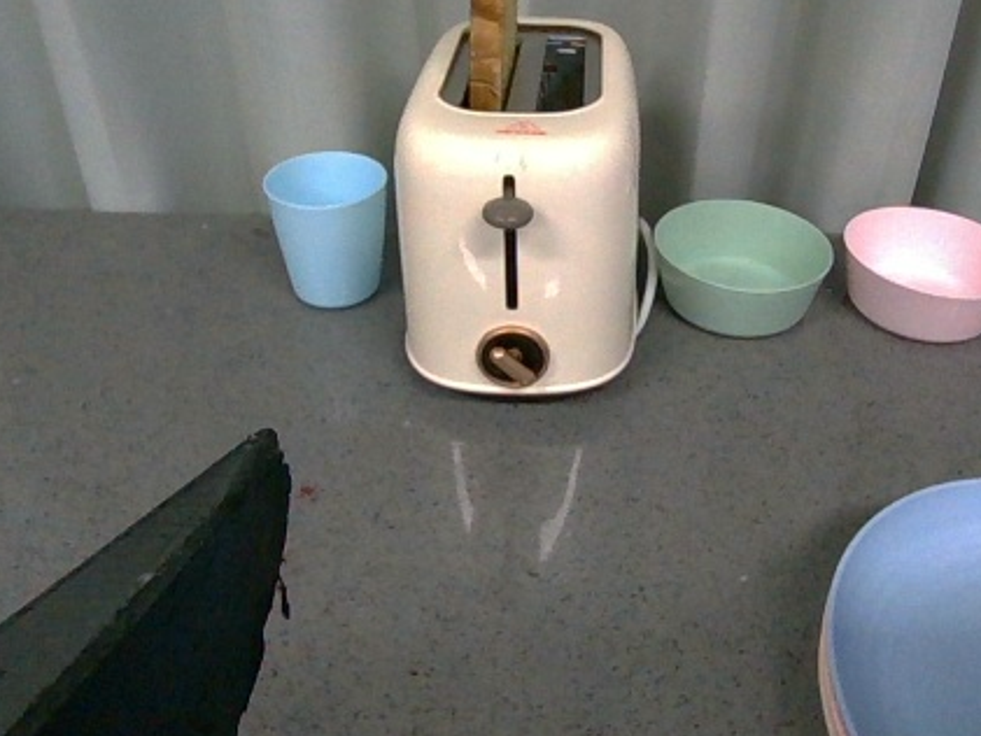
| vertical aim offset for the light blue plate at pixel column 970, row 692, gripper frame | down: 11 in |
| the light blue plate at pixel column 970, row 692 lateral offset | right: 6 in |
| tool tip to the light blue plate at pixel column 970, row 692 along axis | 7 in |
